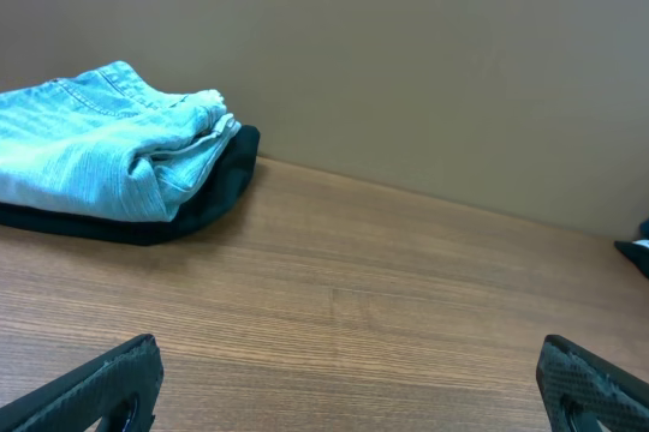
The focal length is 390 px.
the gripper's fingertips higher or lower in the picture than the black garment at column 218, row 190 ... lower
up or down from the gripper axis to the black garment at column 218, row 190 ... down
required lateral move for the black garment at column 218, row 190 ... left
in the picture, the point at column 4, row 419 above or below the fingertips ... below
